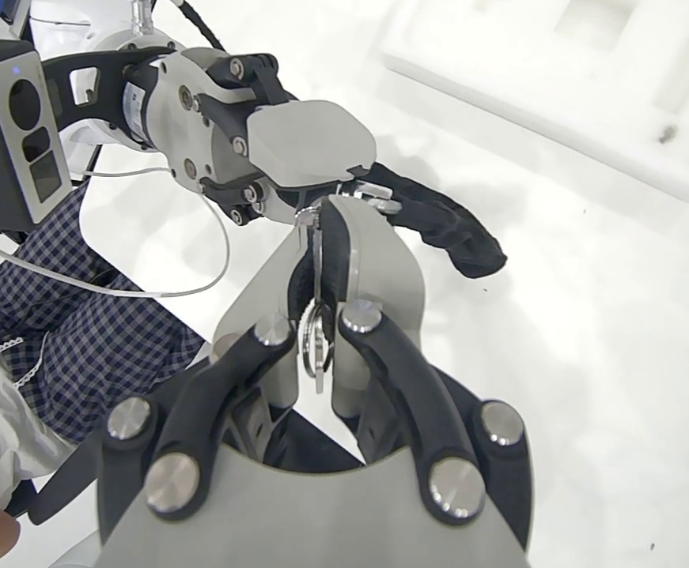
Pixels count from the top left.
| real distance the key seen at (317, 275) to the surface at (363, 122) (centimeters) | 33.3 |
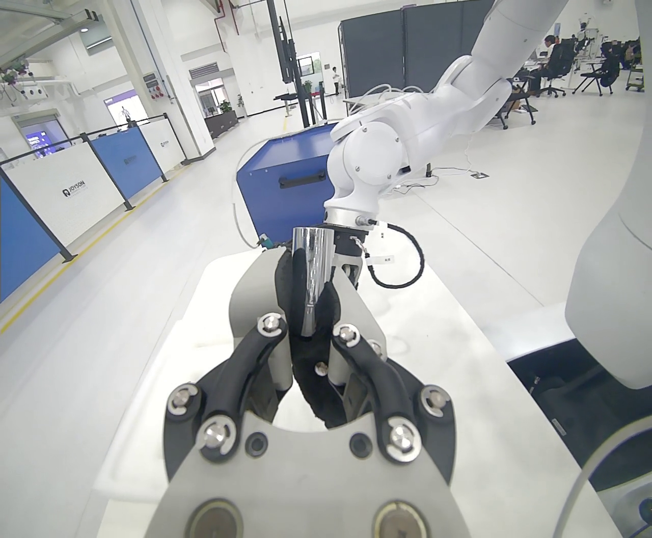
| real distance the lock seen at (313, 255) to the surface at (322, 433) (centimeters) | 7.0 |
